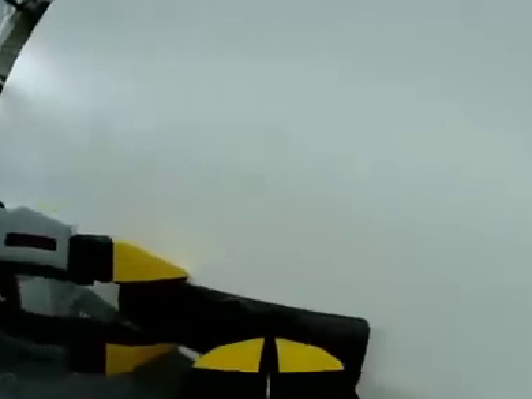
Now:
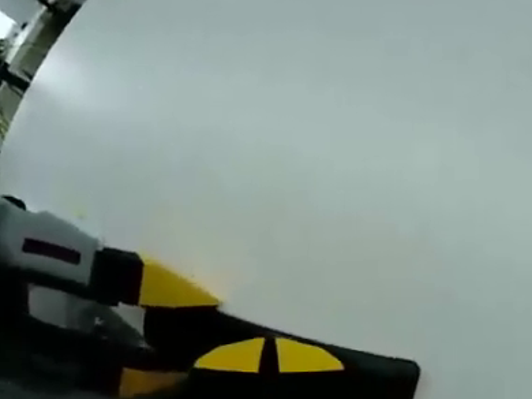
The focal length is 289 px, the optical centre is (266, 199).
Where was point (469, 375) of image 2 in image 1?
[437, 336]
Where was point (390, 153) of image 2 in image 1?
[343, 126]
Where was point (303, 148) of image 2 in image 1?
[261, 126]
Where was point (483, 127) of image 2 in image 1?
[436, 97]
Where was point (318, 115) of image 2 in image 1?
[274, 95]
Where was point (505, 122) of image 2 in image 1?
[459, 91]
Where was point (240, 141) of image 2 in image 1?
[203, 124]
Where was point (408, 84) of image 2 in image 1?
[360, 60]
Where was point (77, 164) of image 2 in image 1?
[54, 160]
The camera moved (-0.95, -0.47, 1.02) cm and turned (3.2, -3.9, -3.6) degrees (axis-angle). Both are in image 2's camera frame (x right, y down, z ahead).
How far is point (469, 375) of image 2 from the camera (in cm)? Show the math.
Same point in image 1: (437, 336)
Lens distortion: too large to triangulate
Depth by eye ≈ 9.0 cm
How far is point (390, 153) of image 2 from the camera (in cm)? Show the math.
Same point in image 1: (343, 126)
Lens distortion: too large to triangulate
Depth by eye ≈ 13.6 cm
